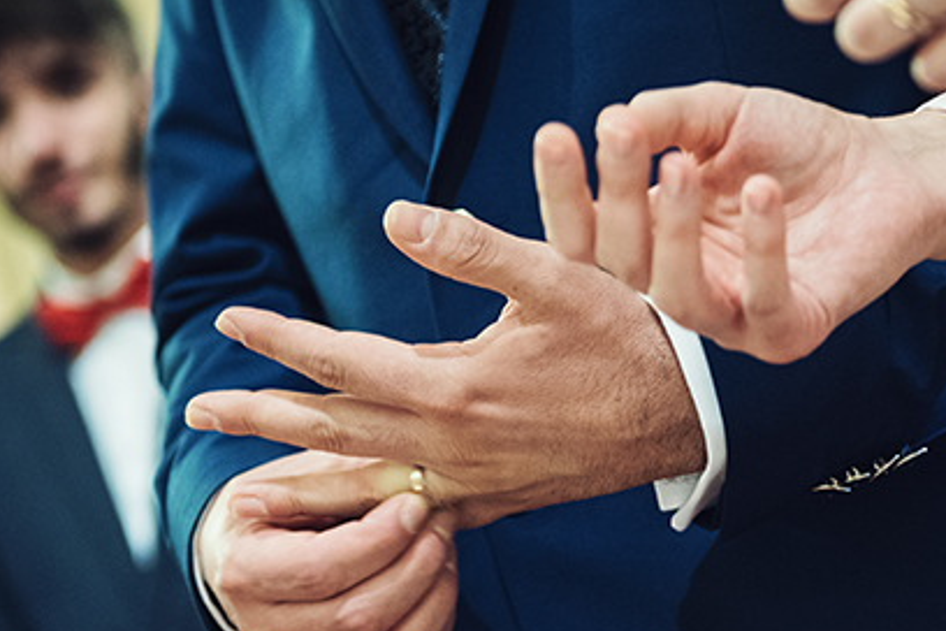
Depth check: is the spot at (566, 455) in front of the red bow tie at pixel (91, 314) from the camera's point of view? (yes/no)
Yes
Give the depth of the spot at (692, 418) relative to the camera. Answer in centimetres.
84.4cm
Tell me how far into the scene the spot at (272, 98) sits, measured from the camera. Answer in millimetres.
996mm
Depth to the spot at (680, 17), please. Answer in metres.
0.894m
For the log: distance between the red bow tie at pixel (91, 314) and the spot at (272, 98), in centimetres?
78.6cm
